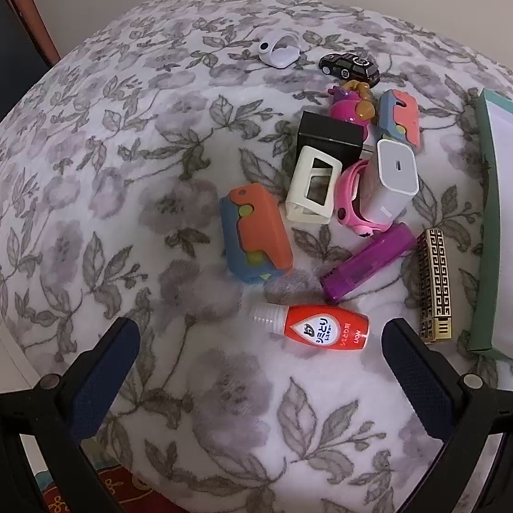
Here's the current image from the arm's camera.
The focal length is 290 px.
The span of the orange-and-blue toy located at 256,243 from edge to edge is 0.042 meters.
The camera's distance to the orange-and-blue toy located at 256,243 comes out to 0.192 meters.
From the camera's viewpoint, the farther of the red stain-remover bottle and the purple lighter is the purple lighter.
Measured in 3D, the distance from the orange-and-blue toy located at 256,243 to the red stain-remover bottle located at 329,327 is 0.072 meters.
